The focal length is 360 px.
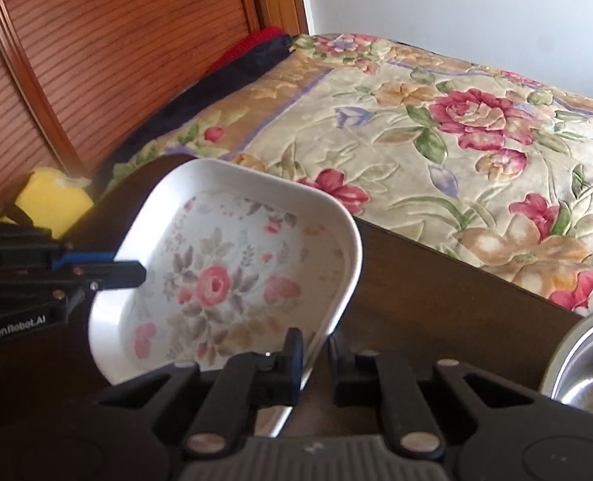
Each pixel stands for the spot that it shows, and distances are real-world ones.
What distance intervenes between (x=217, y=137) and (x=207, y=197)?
0.60 metres

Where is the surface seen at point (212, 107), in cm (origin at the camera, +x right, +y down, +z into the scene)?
(-20.4, -32.3, 82.7)

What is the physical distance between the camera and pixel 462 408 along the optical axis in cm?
6.4

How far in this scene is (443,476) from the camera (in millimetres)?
44

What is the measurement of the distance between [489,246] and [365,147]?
1.101 ft

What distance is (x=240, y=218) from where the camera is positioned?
0.665 feet

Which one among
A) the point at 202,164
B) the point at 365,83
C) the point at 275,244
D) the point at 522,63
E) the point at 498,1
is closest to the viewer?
the point at 275,244

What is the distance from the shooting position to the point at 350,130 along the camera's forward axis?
2.558 ft

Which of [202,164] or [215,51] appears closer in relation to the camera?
[202,164]

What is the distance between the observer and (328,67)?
971 mm

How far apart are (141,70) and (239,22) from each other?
37.6 centimetres

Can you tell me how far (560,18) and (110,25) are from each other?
175.4 centimetres

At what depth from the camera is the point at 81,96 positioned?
695 millimetres

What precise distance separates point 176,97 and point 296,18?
1.40 meters

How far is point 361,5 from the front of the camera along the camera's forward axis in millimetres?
1687

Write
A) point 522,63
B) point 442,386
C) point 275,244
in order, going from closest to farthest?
point 442,386
point 275,244
point 522,63

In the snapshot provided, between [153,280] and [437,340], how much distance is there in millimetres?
167

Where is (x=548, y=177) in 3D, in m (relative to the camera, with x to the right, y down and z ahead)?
(0.513, -0.134, 0.609)

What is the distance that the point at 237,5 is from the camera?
0.94 metres

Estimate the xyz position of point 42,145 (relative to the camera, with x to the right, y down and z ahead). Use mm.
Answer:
(-600, -227, 682)

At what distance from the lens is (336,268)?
169mm

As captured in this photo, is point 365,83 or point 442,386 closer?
point 442,386

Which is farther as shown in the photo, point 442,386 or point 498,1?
point 498,1
